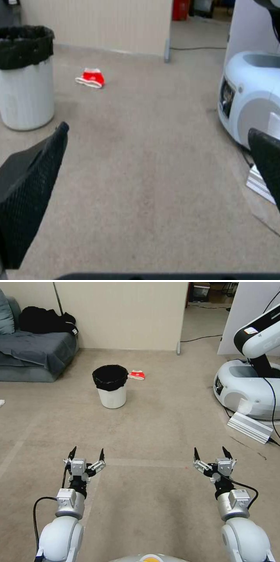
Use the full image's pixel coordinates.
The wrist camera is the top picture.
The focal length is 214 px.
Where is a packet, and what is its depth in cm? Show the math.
Pixel: (90, 77)
Edges: (81, 74), (104, 81)
Size in pixels = √((104 − 81)² + (81 − 74)²) = 24 px
Actual size ≈ 13.0 cm
Distance = focal length × actual size ÷ size in pixels = 214 × 13.0 ÷ 24 = 115.9 cm
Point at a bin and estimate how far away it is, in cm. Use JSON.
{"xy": [20, 82], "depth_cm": 71.1}
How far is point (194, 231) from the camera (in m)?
0.519
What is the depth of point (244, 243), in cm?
50.2
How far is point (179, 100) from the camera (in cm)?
109.8
